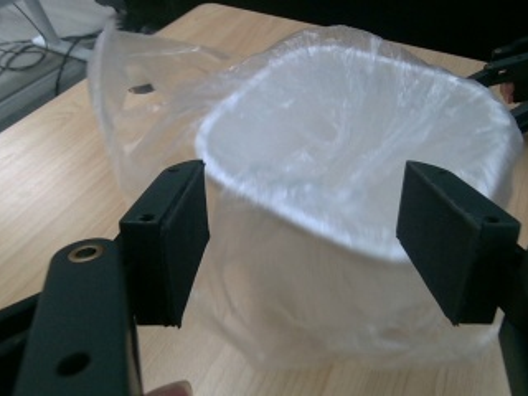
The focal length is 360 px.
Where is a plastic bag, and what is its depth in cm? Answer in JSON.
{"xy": [304, 122], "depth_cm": 19.1}
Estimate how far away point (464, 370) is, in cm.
24.0
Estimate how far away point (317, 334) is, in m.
0.249
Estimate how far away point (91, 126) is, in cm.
41.8
